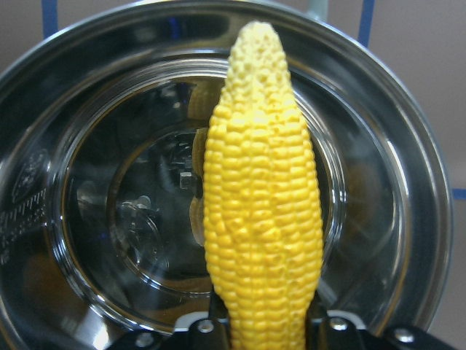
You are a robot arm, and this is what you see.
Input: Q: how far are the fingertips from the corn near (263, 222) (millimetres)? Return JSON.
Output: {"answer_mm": 63}
